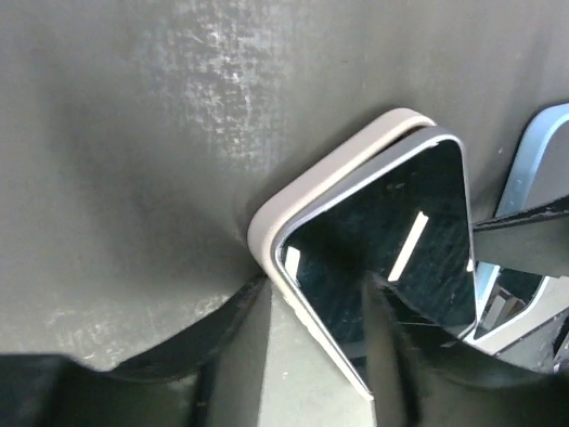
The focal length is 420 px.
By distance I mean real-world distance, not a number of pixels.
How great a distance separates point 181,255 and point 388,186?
0.067 m

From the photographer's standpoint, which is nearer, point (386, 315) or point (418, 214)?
point (386, 315)

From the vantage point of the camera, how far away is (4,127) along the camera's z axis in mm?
90

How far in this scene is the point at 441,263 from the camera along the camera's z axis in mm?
171

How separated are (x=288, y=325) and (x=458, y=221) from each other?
0.258 ft

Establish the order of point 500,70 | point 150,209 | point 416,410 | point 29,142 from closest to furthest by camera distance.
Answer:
point 416,410
point 29,142
point 150,209
point 500,70

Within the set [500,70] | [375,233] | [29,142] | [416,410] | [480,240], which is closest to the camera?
[416,410]

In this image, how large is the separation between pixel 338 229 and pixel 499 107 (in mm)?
98

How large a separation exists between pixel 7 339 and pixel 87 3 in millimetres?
84

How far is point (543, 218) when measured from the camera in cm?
17.0

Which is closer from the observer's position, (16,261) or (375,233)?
(16,261)

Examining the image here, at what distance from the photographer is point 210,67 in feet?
0.346

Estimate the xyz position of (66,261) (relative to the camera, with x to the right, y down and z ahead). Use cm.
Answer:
(-5.5, 1.2, 11.0)

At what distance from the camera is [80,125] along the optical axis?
97 mm

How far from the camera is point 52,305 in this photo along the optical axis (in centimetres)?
11.3

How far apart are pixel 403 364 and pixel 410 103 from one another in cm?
10.0

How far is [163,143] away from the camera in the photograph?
0.355 feet

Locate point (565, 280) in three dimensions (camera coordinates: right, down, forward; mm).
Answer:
(238, 56, 340)

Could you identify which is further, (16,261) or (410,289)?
(410,289)

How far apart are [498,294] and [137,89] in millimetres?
229

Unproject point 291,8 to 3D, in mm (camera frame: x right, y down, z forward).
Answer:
(2, -52, 109)

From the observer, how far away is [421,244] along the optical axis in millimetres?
157

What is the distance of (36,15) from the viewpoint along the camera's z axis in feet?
0.276
